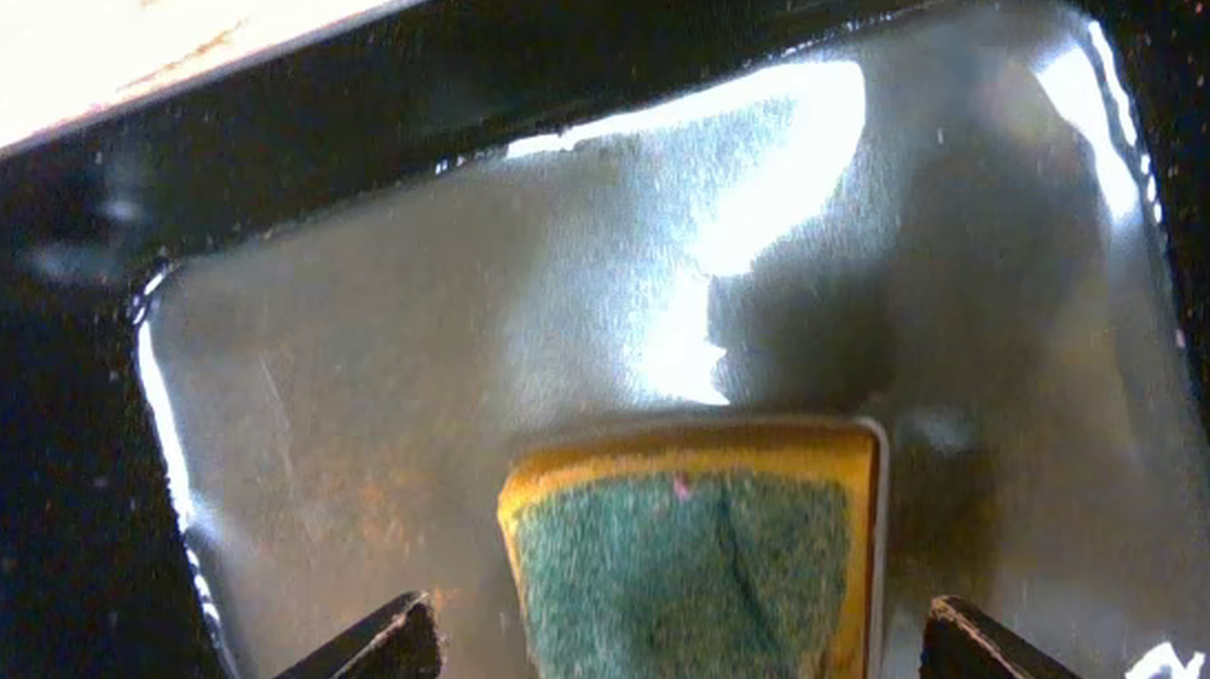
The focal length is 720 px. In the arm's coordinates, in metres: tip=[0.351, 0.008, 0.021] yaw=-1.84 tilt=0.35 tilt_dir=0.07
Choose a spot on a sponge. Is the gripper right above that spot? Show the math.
Sponge: pixel (686, 531)
Spot straight below the gripper: (675, 634)
Gap right in the image ≈ 0.001 m
Gap up in the image ≈ 0.014 m
Image right, in the arm's axes = (cos(yaw), sin(yaw)) = (cos(-1.84), sin(-1.84)) = (-0.266, -0.964)
Image up, in the arm's axes = (-sin(yaw), cos(yaw)) = (0.964, -0.266)
Move = gap right × image right + gap up × image up = 0.001 × (-0.266, -0.964) + 0.014 × (0.964, -0.266) = (0.013, -0.005) m
Goal = tip + move = (0.351, 0.008) + (0.013, -0.005) = (0.364, 0.003) m
Length of the move = √(0.013² + (-0.005)²) = 0.014 m
Lined up (within 0.02 m)? 0.014 < 0.02, so yes
